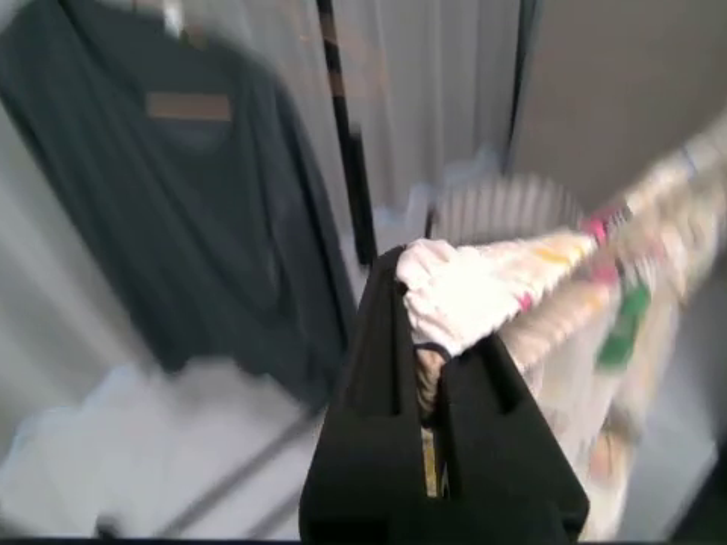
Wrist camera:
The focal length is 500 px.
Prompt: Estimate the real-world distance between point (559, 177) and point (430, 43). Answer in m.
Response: 0.6 metres

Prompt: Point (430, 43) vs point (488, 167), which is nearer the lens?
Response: point (430, 43)

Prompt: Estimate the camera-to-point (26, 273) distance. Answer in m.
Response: 1.1 metres

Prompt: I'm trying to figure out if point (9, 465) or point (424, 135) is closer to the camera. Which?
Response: point (9, 465)

